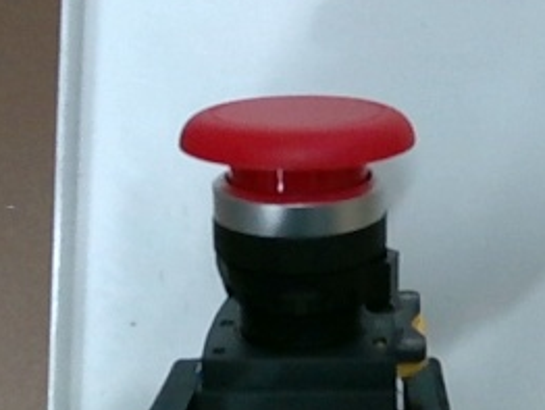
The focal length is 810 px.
Measure the small red-capped button for me, longest side. I need it in centimeters. Roughly is fine.
4 centimeters

Give me the range from the camera to the small red-capped button. I need it in centimeters. Roughly is fine.
13 centimeters

